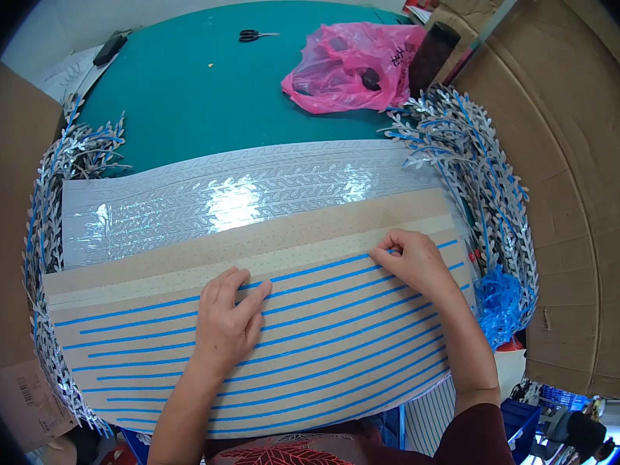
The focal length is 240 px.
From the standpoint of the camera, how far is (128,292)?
0.306 meters

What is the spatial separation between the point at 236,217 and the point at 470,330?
398 mm

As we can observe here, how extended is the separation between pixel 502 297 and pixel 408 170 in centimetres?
30.7

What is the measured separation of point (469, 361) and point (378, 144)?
426 millimetres

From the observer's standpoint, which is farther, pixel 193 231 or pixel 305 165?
pixel 305 165

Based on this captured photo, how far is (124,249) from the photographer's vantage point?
1.068 ft

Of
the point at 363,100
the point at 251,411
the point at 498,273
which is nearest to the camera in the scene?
the point at 251,411

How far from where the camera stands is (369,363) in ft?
1.072

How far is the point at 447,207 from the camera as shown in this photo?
41.7 cm

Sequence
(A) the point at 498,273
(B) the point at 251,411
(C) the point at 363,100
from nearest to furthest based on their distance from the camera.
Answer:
(B) the point at 251,411, (A) the point at 498,273, (C) the point at 363,100

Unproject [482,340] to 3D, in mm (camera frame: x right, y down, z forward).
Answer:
(258, 162, 262)

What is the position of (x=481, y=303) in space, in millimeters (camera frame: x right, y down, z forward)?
(338, 139, 367)

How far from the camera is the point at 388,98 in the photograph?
16.24 inches

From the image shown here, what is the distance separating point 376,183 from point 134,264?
0.453 metres

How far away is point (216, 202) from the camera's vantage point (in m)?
0.369

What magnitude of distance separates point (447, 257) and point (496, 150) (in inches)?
9.72

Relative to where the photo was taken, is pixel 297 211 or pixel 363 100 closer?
pixel 297 211

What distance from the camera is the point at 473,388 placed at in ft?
0.819

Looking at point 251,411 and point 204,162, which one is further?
point 204,162

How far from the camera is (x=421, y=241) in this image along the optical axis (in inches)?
12.41

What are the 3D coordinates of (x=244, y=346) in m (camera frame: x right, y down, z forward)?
(-0.090, 0.152, 0.287)

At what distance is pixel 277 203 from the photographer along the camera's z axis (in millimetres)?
383

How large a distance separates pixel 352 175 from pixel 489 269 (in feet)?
1.135
